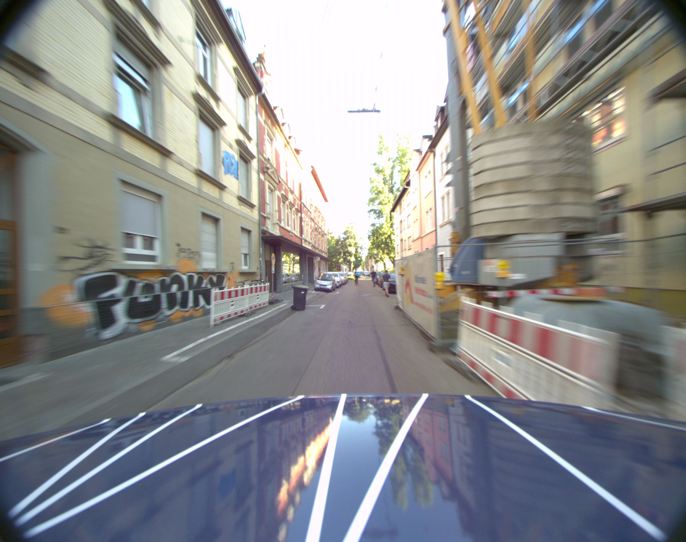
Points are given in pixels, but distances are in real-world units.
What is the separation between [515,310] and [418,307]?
2.04 m

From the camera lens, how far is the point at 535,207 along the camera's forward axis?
15.5 feet

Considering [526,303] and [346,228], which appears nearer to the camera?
[526,303]

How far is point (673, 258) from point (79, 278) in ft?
39.3

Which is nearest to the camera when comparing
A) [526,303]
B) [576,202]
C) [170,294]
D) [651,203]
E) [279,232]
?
[526,303]

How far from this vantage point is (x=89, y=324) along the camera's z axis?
16.0 ft

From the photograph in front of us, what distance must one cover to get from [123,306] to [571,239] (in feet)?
31.8

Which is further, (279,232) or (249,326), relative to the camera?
(279,232)

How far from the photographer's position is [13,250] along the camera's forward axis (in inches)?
161

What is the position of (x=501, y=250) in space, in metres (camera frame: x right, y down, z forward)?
(3.37, -0.49, 5.17)

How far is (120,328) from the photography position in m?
5.51

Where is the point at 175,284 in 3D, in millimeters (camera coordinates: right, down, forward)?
(-5149, 340, 7339)

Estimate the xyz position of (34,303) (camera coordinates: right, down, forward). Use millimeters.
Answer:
(-5364, 515, 4175)

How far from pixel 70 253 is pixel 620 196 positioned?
12.0 meters

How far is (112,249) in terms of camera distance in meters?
5.53

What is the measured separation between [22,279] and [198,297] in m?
4.22

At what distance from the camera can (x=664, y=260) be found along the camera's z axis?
498 centimetres

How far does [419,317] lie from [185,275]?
7.33 metres

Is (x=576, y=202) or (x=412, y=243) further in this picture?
(x=412, y=243)

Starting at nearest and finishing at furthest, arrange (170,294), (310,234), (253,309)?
(170,294) → (253,309) → (310,234)

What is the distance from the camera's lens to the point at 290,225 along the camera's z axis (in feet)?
65.5

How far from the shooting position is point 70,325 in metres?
4.50

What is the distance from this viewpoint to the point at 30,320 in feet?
13.4
